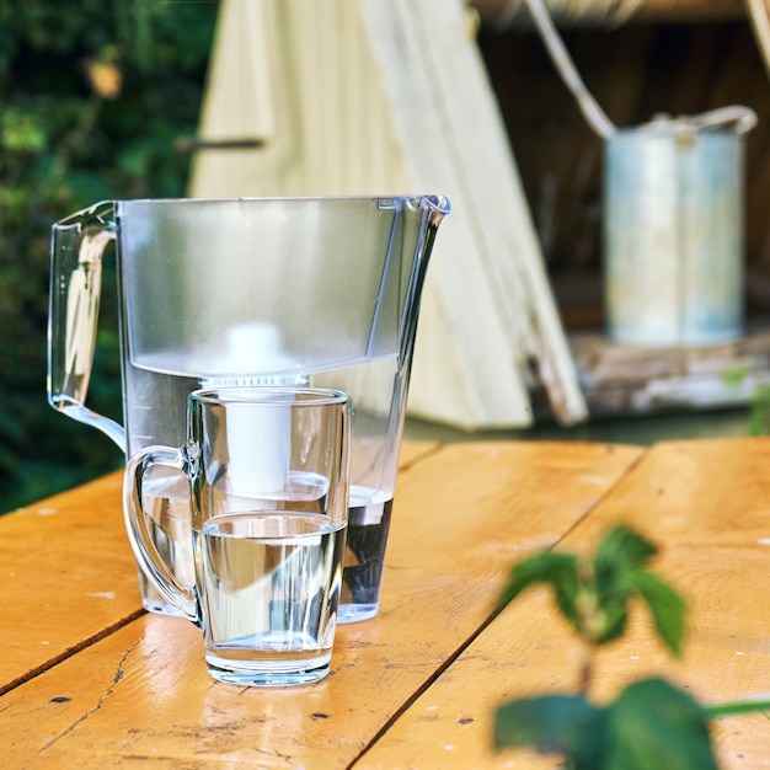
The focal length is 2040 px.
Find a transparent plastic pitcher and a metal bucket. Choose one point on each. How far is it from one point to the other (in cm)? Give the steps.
Transparent plastic pitcher: pixel (251, 336), depth: about 113.0 cm
Metal bucket: pixel (675, 230), depth: about 325.6 cm
Offset across the image: about 58.1 cm
Depth offset = 325.6 - 113.0 = 212.6 cm
Straight-line distance = sqrt(offset across the image^2 + depth offset^2) = sqrt(58.1^2 + 212.6^2) = 220.4 cm
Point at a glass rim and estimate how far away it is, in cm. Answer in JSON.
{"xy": [268, 395], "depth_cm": 106.8}
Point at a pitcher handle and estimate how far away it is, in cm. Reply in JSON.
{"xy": [78, 311], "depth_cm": 120.5}
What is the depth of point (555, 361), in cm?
287.7
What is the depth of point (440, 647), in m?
1.104
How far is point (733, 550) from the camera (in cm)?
130.9
